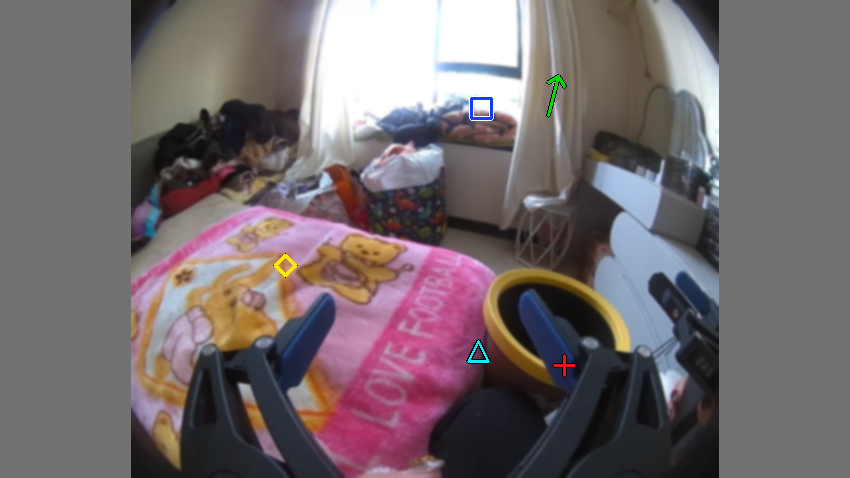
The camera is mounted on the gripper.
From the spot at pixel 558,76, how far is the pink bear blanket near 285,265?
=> 58 inches.
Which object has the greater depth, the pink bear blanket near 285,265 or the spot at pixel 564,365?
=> The pink bear blanket near 285,265.
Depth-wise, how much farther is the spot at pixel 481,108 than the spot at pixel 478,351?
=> 43 inches.
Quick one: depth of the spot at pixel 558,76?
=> 34 inches.
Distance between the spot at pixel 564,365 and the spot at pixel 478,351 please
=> 11 inches.
